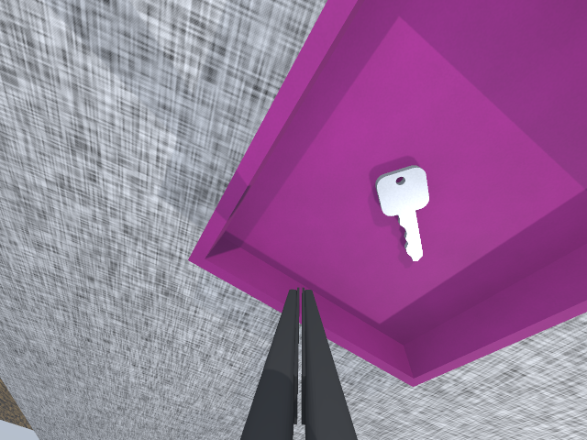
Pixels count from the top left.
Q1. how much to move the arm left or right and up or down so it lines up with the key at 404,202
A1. 0.049 metres right, 0.040 metres up

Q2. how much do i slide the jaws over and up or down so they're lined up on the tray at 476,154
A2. 0.074 metres right, 0.061 metres up

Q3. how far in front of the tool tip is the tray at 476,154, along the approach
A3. 0.019 metres

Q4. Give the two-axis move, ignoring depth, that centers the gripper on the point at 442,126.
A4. 0.058 metres right, 0.073 metres up

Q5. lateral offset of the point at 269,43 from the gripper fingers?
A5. 0.013 metres left

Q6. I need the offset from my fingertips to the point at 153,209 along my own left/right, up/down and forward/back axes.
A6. 0.090 metres left, 0.031 metres up, 0.047 metres forward

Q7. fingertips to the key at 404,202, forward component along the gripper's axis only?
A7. 0.023 metres

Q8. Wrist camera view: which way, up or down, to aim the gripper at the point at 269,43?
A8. Up

